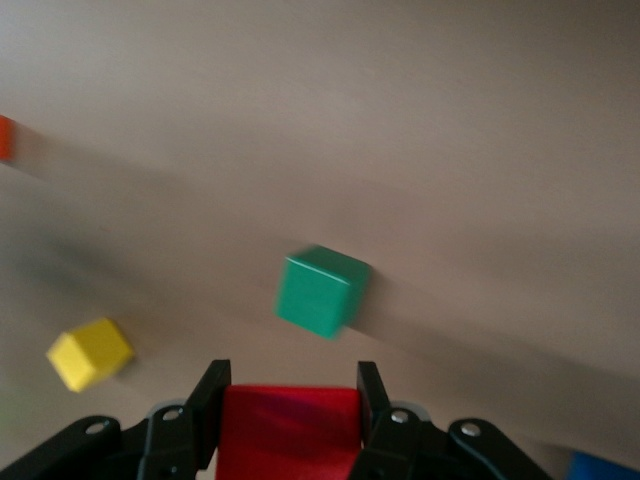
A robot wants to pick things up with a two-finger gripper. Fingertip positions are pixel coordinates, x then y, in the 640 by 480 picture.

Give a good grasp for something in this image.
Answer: [[77, 326], [116, 378]]

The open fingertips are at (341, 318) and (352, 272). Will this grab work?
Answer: No

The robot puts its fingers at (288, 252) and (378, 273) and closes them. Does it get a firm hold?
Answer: Yes

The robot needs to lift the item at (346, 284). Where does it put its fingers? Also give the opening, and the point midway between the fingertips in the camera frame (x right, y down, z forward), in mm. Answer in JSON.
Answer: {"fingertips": [[280, 262], [375, 317]], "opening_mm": 87, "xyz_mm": [2, 37, 300]}

